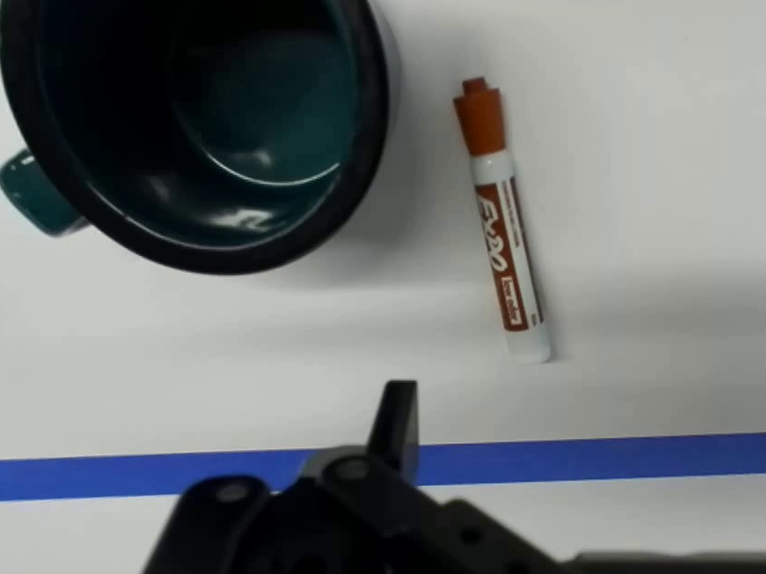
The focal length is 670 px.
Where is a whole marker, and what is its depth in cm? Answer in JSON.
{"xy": [505, 228], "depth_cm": 27.8}
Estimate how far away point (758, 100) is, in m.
0.272
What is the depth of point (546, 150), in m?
0.278
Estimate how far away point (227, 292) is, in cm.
29.8
